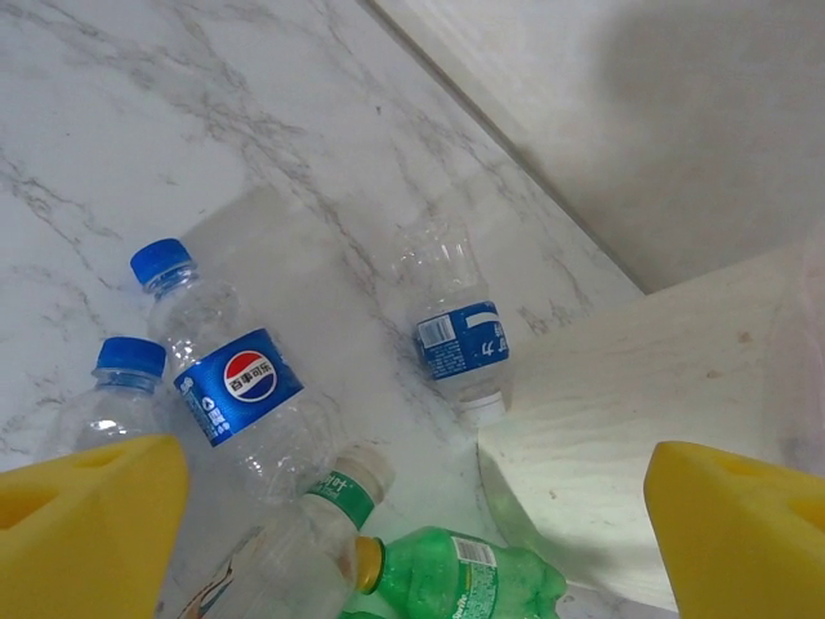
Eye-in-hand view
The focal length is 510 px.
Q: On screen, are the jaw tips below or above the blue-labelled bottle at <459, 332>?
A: Below
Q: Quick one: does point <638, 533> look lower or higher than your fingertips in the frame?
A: Lower
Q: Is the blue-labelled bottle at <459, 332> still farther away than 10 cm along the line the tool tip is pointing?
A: Yes
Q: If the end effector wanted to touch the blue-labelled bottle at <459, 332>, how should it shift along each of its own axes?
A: 3.0 cm right, 12.2 cm down, 24.0 cm forward
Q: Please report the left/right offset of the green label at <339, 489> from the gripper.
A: 4.5 cm left
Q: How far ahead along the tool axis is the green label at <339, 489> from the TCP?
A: 13.4 cm
